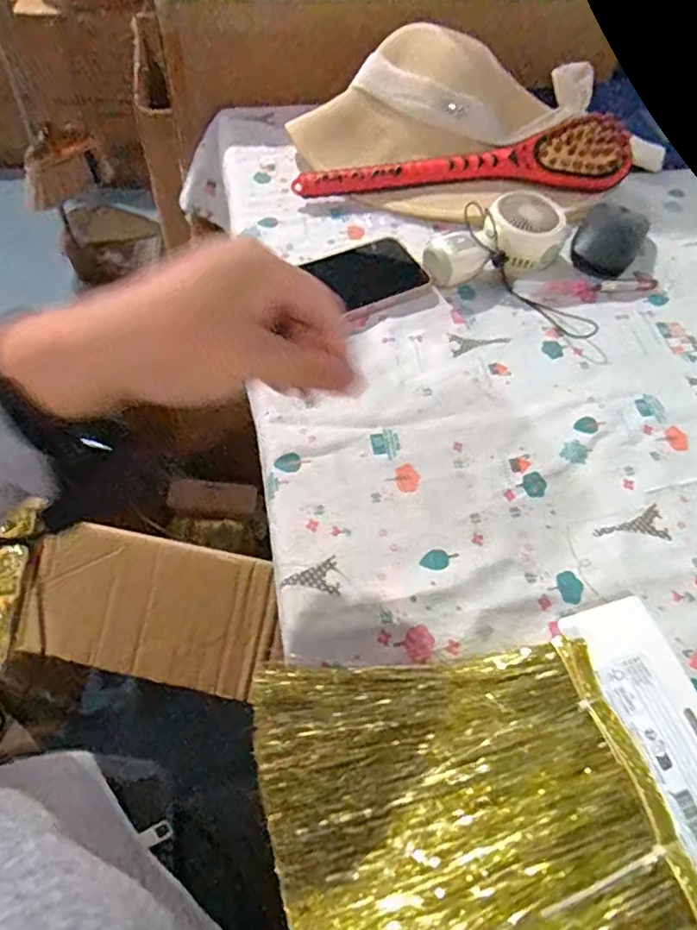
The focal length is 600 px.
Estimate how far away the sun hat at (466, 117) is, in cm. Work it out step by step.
Edge pixels: (297, 116), (604, 192)
Physical span ~ 31.7 cm
Span in pixels = sqrt((604 - 297)**2 + (192 - 116)**2) = 316 px
Depth = focal length * physical span / span in pixels = 600 * 31.7 / 316 = 60.2 cm
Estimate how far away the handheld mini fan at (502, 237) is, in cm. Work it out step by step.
Edge pixels: (421, 260), (566, 219)
Physical span ~ 13.4 cm
Span in pixels = sqrt((566 - 421)**2 + (260 - 219)**2) = 151 px
Depth = focal length * physical span / span in pixels = 600 * 13.4 / 151 = 53.2 cm
